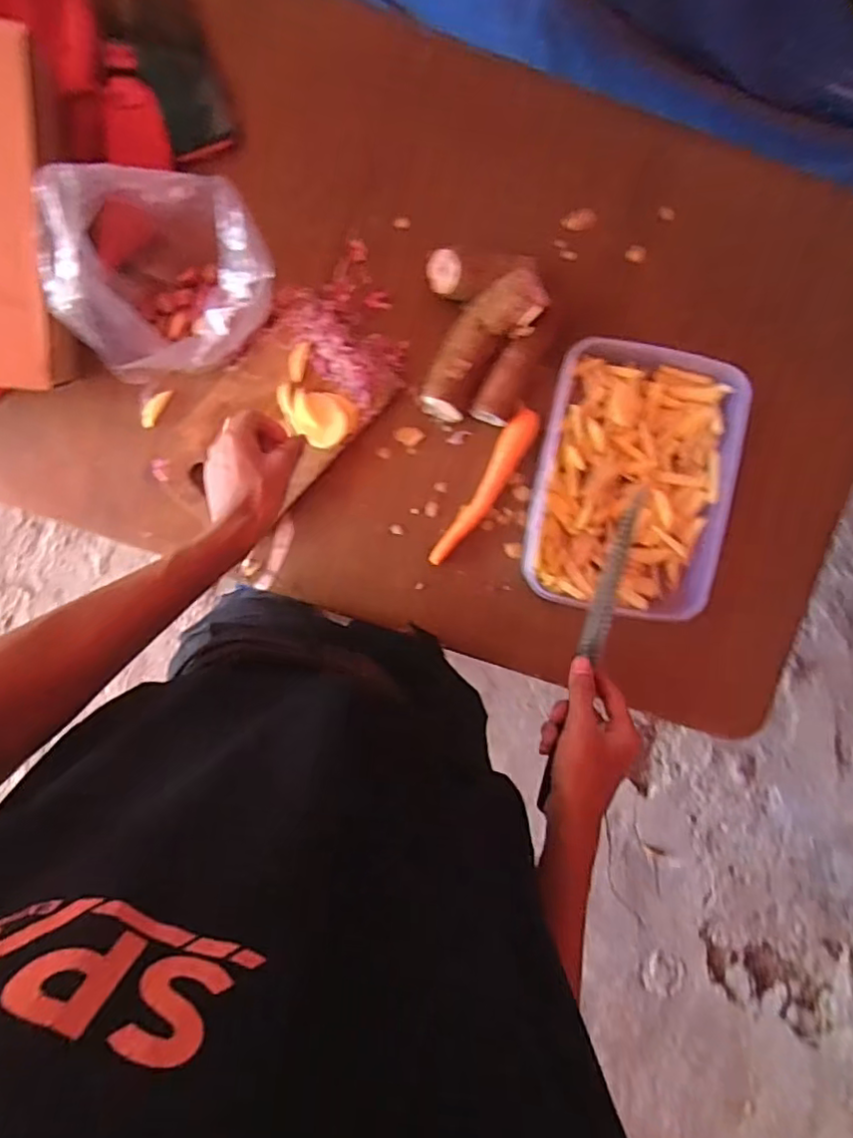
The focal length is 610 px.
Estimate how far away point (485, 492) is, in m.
0.630
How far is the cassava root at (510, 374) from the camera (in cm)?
62.3
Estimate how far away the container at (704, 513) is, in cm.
64.3
